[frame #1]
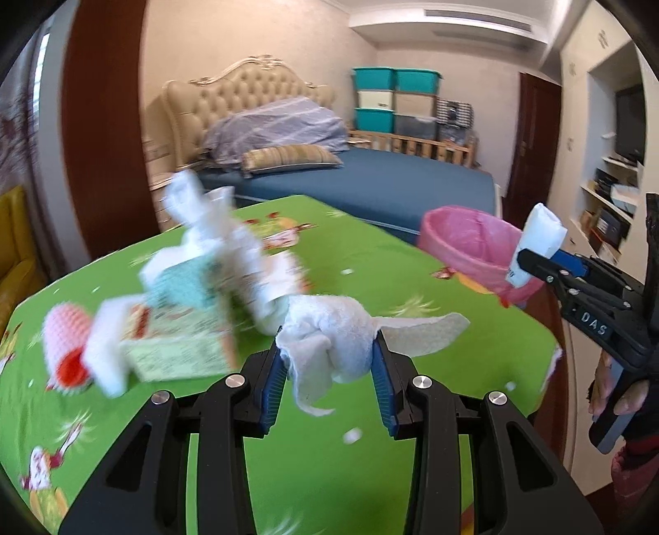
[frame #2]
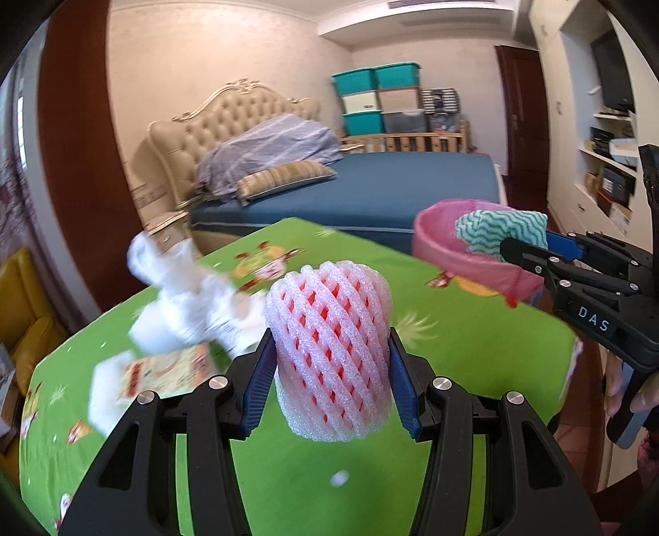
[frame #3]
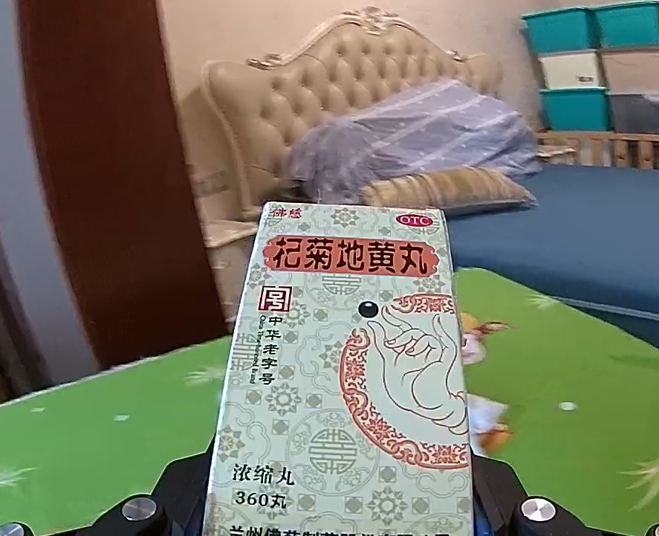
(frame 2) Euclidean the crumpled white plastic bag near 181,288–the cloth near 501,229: 26.5 centimeters
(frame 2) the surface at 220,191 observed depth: 151.9 centimeters
